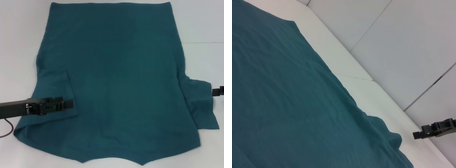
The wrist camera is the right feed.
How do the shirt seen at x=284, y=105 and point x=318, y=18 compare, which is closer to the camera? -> shirt seen at x=284, y=105
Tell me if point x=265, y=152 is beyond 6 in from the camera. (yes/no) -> Yes
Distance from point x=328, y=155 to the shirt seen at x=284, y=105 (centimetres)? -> 11.8
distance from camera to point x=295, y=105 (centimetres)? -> 40.5
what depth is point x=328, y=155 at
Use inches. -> 14.3
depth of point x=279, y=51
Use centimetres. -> 52.7
